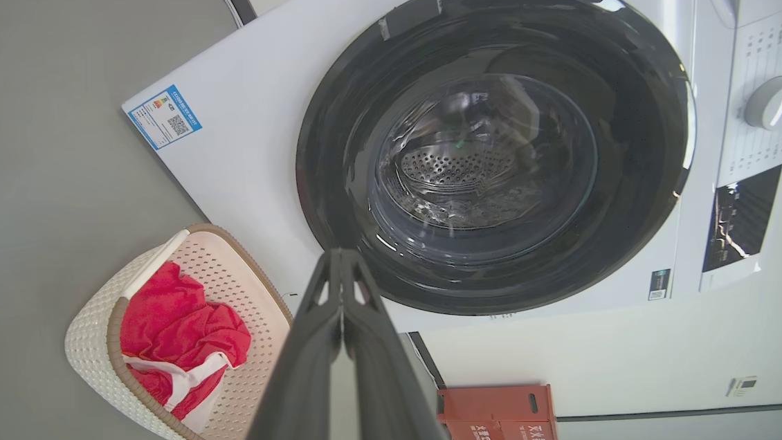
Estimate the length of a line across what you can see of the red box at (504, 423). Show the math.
Actual size ≈ 50.4 cm
Edges: (447, 426), (555, 421)
Size in the image = √((555 − 447)² + (426 − 421)²) = 108 px
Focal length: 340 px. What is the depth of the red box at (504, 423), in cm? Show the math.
Depth = focal length × actual size ÷ size in the image = 340 × 50.4 ÷ 108 = 158.7 cm
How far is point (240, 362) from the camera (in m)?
0.54
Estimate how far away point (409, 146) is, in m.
0.51
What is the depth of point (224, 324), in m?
0.55
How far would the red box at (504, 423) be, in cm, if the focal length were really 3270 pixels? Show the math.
Depth = focal length × actual size ÷ size in the image = 3270 × 50.4 ÷ 108 = 1526.0 cm
